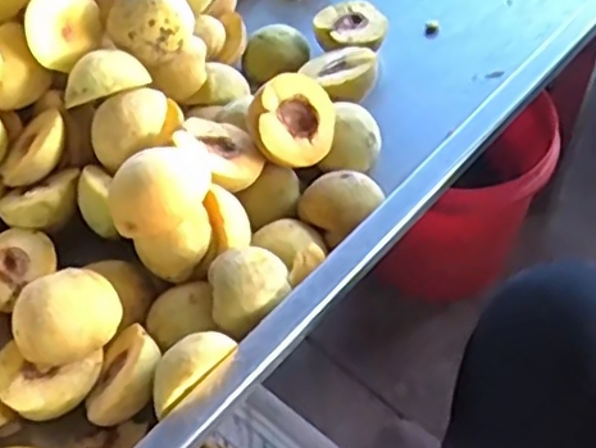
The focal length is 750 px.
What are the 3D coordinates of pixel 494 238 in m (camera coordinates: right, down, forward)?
(0.243, 0.017, 0.942)

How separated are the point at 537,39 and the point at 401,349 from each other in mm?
437

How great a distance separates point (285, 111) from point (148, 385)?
227 mm

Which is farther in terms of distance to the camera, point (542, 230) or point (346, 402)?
point (542, 230)

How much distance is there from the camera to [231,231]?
50.9 centimetres

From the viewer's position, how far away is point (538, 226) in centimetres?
109.2

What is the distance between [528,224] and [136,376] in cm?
77.5

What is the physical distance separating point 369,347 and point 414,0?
430mm

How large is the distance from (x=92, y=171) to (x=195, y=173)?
95mm

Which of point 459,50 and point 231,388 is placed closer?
point 231,388

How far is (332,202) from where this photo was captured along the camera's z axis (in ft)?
1.786

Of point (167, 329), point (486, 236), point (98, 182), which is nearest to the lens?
point (167, 329)

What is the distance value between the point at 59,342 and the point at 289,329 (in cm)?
14.3

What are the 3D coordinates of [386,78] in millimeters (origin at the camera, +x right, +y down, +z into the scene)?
(83, -136, 705)

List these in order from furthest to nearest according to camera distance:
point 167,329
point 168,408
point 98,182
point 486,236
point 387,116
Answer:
point 486,236 > point 387,116 > point 98,182 > point 167,329 > point 168,408

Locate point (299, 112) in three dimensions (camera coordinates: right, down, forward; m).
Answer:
(0.001, -0.084, 0.563)

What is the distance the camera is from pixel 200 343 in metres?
0.443

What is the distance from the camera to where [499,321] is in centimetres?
47.0

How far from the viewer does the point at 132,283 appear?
0.523 meters

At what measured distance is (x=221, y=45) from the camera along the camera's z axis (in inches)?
26.31

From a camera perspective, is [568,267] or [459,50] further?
[459,50]

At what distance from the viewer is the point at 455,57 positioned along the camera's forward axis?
70.8 centimetres

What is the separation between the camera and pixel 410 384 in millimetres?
954
